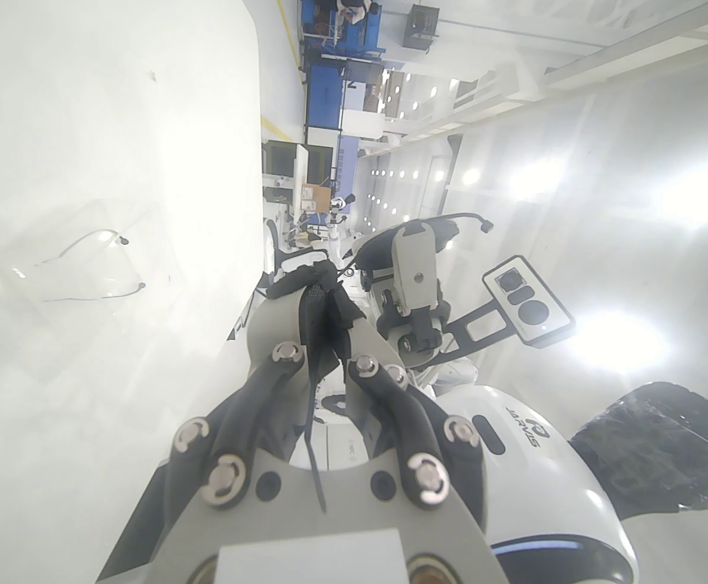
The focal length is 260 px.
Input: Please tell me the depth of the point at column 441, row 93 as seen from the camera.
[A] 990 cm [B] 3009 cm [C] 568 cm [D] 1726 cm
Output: C
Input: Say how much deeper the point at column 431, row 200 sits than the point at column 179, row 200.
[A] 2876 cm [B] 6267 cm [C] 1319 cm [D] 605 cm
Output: D
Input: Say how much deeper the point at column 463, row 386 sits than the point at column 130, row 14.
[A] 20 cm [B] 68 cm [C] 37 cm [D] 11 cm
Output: C
